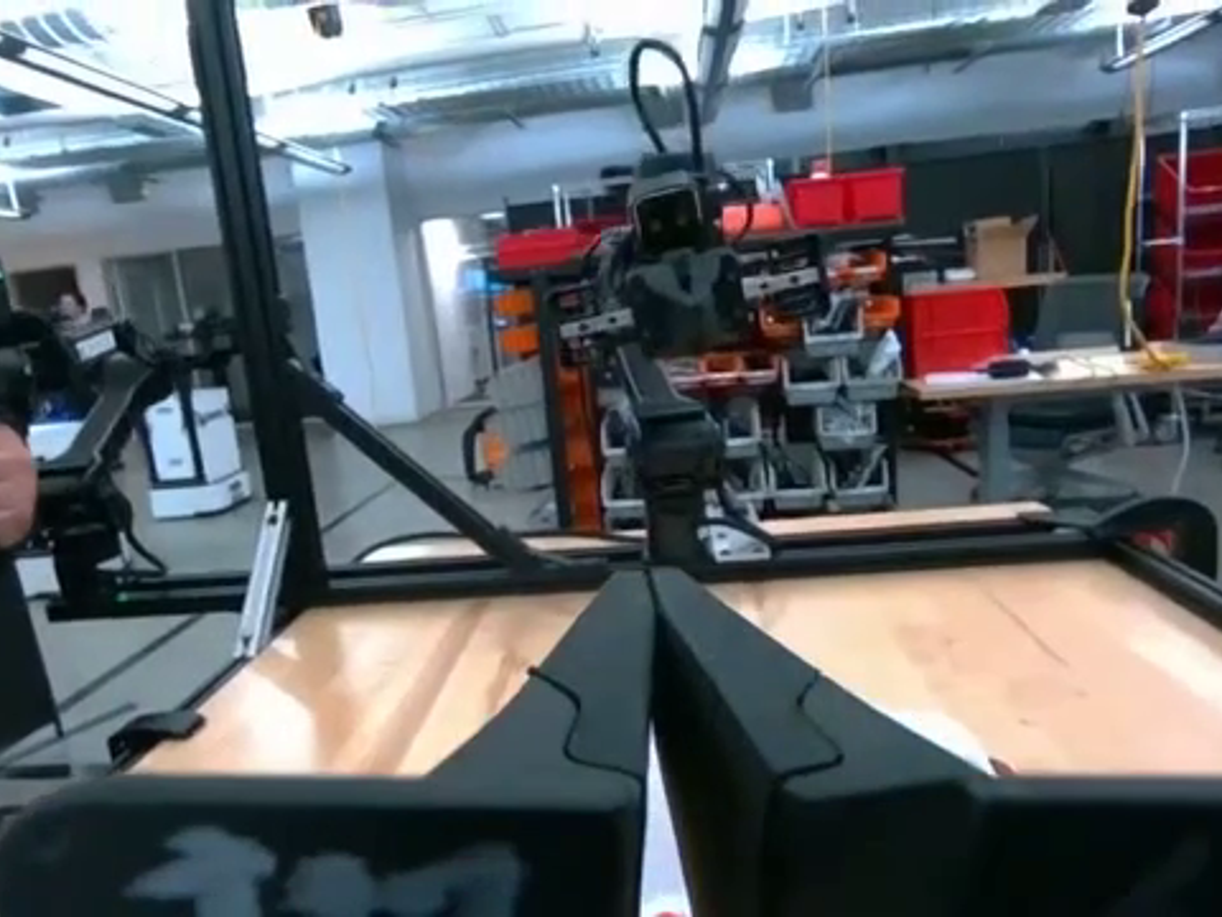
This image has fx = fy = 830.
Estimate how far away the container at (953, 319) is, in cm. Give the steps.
Actual span ~ 32.3 cm
Edge pixels: (903, 335), (1010, 324)
Apparent span = sqrt((1010 - 903)**2 + (335 - 324)**2) = 108 px
Distance = focal length * actual span / apparent span = 830 * 32.3 / 108 = 248.2 cm
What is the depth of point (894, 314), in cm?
225.2
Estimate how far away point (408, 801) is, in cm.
3.4
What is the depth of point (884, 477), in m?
2.39
